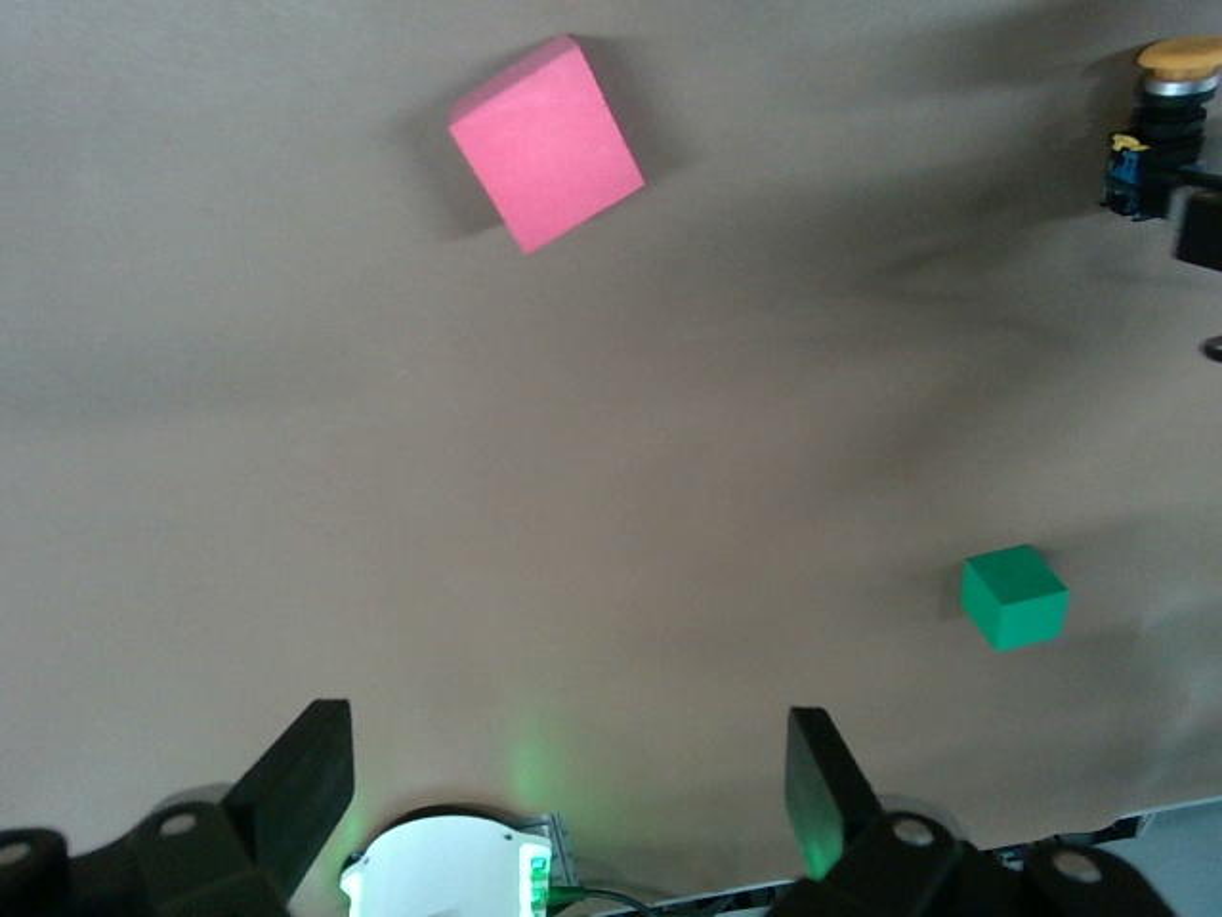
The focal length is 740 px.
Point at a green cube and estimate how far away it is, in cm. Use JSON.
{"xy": [1016, 600], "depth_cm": 51.2}
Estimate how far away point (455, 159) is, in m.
0.349
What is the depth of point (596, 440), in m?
0.448
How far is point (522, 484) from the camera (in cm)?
45.8
